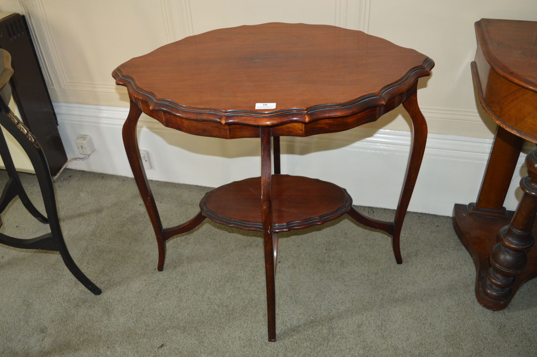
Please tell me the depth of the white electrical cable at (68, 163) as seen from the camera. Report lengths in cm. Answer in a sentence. The estimated depth of the white electrical cable at (68, 163) from the camera is 278.0 cm.
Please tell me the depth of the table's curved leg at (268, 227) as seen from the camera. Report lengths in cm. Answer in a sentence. The estimated depth of the table's curved leg at (268, 227) from the camera is 170.0 cm.
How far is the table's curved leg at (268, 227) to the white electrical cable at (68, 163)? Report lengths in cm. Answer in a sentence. The white electrical cable at (68, 163) lies at a distance from the table's curved leg at (268, 227) of about 142.3 cm.
